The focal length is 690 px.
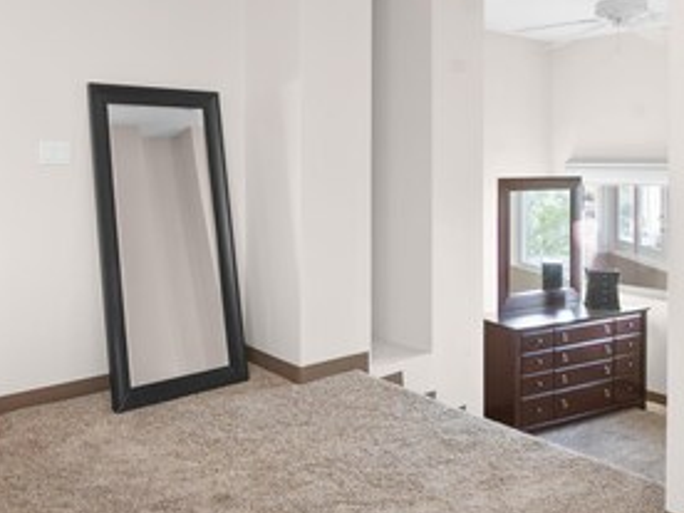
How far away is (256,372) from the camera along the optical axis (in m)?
4.15

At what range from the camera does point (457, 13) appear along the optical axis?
15.8ft

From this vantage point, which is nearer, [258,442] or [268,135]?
[258,442]

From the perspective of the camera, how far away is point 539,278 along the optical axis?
6.51m

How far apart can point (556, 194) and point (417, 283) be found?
2.31 metres

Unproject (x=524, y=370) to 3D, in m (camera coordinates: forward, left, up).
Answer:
(5.61, -1.33, -0.83)

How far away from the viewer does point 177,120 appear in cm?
385

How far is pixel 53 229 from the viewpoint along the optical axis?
3486mm

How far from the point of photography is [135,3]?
366cm

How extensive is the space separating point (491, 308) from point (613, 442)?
4.24 ft

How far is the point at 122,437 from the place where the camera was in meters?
3.15

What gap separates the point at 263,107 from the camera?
4.04m

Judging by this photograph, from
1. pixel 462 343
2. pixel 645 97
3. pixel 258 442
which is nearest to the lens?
pixel 258 442

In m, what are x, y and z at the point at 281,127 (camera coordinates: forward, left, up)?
(3.94, 0.36, 0.75)

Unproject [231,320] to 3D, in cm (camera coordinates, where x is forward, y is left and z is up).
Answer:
(401, 66, -36)

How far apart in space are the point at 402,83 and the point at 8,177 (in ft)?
9.22

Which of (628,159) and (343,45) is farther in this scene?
(628,159)

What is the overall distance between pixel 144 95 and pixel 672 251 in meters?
2.63

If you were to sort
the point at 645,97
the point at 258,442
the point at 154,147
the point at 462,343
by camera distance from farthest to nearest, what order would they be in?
1. the point at 645,97
2. the point at 462,343
3. the point at 154,147
4. the point at 258,442

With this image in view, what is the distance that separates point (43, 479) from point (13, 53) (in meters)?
2.03

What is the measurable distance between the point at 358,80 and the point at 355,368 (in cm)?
172

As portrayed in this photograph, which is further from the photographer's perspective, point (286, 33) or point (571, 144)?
point (571, 144)

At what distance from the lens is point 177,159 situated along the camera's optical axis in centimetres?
385
